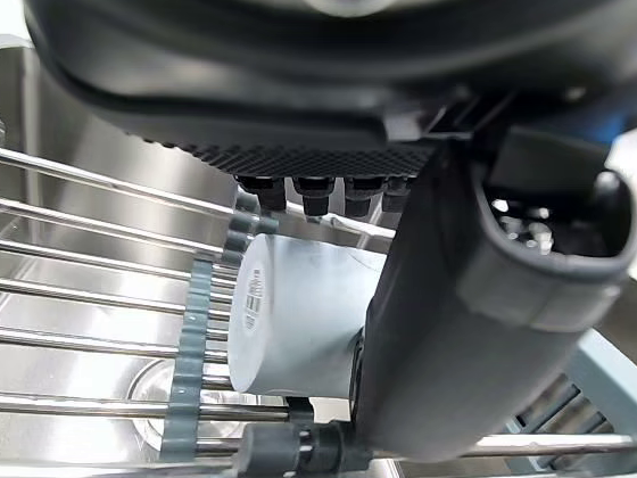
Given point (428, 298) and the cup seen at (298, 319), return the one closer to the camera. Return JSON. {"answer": "point (428, 298)"}
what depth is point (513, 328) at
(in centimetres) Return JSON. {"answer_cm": 5.1}
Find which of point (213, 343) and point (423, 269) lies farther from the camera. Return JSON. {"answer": "point (213, 343)"}
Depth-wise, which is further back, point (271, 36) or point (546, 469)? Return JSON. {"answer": "point (546, 469)"}
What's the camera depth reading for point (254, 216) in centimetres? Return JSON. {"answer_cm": 22.1}
